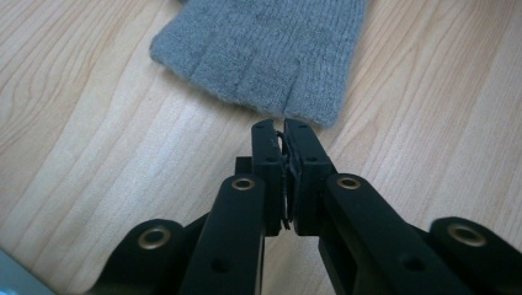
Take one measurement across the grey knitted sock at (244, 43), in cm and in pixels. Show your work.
Real size ≈ 8.9 cm
Edge pixels: (165, 28), (349, 63)
Size in pixels = sqrt((349 - 165)^2 + (63 - 28)^2) = 187 px
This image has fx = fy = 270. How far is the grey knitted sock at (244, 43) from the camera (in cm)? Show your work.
Distance from the camera = focal length * real size / size in pixels = 270 * 8.9 / 187 = 12.9 cm
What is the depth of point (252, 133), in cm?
9.8
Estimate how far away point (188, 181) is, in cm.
12.0
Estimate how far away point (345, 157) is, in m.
0.125
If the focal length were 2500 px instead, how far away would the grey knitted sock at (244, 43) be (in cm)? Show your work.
Distance from the camera = focal length * real size / size in pixels = 2500 * 8.9 / 187 = 119.0 cm
